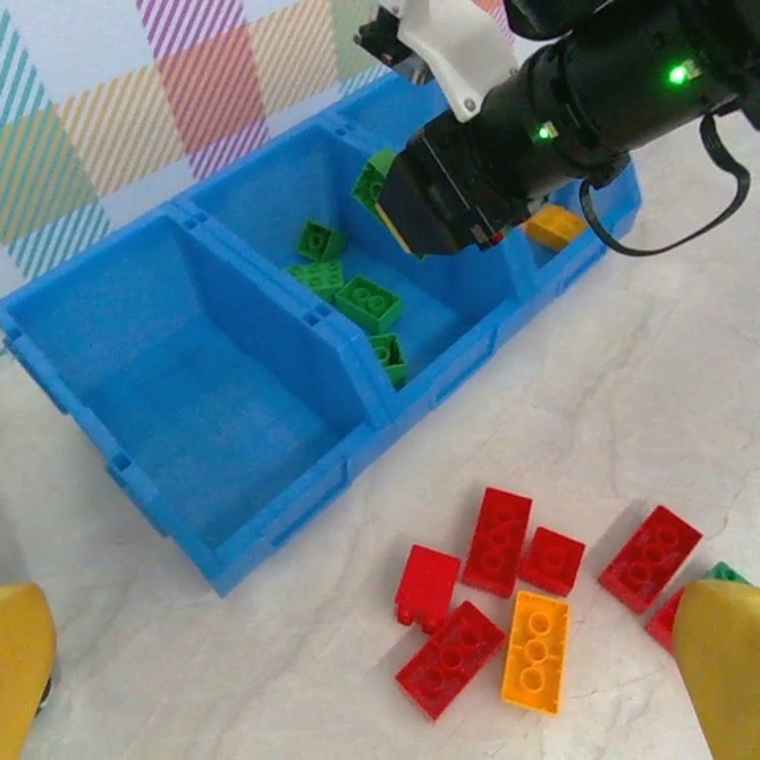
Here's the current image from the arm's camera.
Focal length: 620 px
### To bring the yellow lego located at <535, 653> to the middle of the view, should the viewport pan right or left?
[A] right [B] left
[A] right

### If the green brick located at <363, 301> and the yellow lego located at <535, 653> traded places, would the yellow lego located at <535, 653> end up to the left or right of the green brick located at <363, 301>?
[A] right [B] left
[B] left

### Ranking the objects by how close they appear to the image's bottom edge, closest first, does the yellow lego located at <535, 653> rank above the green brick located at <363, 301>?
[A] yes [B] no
[A] yes

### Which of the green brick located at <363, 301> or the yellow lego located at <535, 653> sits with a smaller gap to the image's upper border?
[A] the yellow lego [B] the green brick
[B] the green brick

